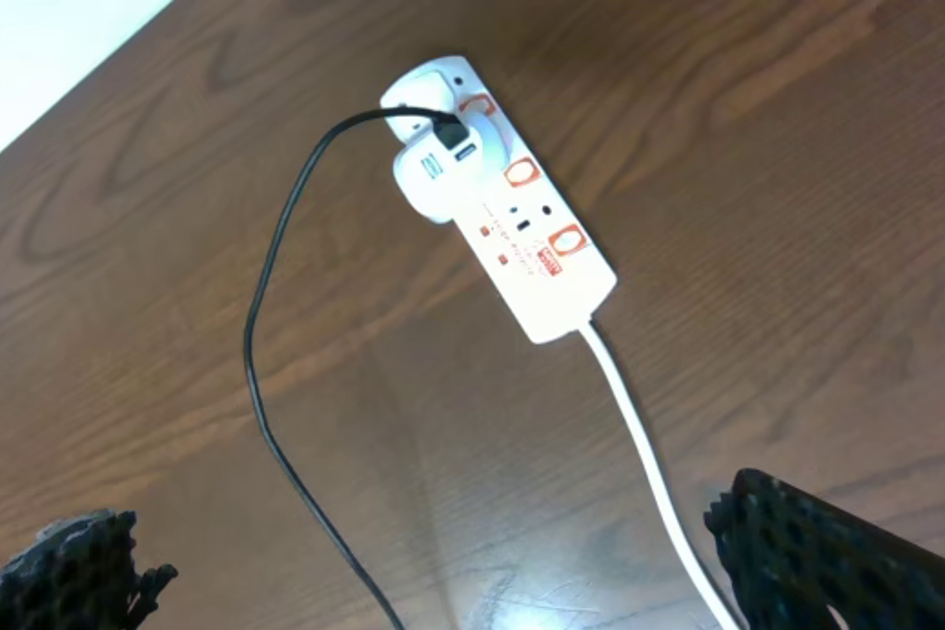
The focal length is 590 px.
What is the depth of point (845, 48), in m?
0.35
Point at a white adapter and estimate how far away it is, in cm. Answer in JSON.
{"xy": [472, 179], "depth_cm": 35.9}
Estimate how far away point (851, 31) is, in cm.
35.0
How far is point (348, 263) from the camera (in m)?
0.44
